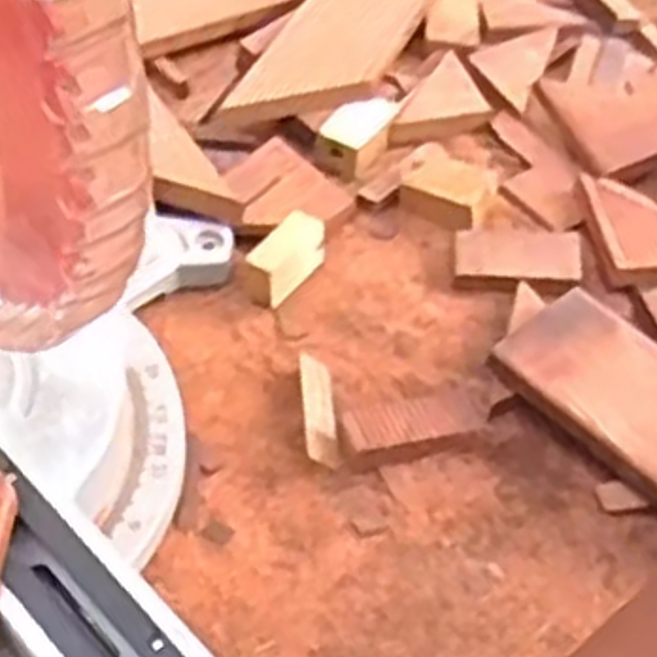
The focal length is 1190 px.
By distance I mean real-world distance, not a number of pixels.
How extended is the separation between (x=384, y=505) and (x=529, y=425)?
11.1 centimetres

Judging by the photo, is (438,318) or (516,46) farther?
(516,46)

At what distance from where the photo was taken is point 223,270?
835mm

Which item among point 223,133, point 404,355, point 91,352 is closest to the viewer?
point 91,352

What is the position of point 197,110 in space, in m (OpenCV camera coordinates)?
(-0.102, -0.167, 0.932)

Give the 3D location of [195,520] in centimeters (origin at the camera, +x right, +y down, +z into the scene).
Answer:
(-7.9, 11.4, 70.2)

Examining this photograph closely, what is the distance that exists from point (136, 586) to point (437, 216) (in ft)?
1.30

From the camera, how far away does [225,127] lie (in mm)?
927

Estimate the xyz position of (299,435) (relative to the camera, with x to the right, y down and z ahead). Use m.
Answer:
(-0.019, 0.068, 0.754)

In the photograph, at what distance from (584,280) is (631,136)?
0.14 meters

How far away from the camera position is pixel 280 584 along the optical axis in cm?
67.5

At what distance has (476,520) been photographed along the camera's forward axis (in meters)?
0.72

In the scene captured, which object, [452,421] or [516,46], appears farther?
[516,46]

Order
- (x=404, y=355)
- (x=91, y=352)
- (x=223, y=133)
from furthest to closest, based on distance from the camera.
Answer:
(x=223, y=133) → (x=404, y=355) → (x=91, y=352)

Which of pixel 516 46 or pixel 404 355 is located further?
pixel 516 46

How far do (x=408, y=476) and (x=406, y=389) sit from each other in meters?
0.07

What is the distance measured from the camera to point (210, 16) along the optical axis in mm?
986

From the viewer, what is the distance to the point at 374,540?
0.70 m

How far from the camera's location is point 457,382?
31.38 inches

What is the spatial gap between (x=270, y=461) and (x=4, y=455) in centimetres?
17.7

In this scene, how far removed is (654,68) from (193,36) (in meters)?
0.37

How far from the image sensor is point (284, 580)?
677 millimetres

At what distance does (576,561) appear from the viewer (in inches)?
27.77
